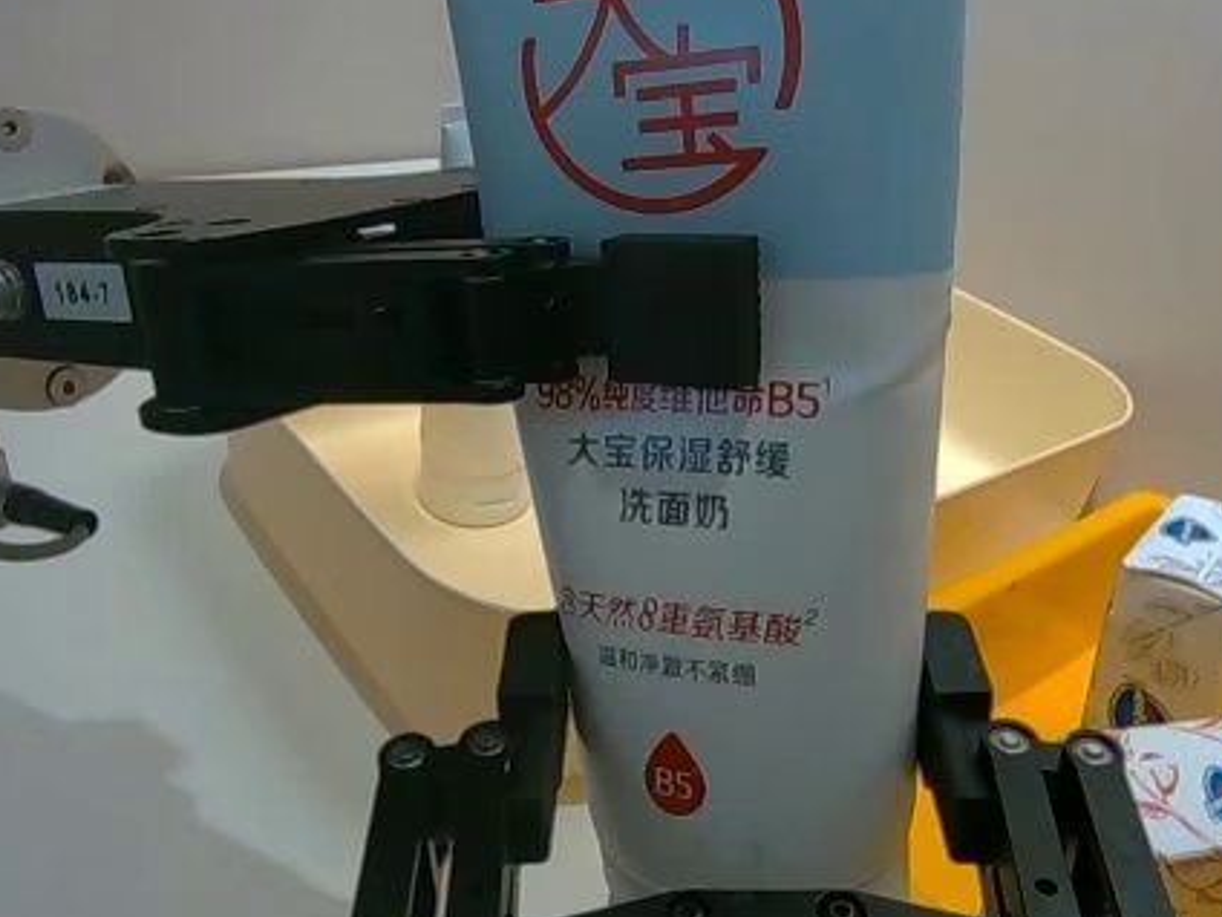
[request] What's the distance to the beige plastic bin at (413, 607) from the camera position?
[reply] 329mm
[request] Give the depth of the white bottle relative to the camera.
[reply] 458mm
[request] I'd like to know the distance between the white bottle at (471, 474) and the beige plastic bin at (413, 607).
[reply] 133mm
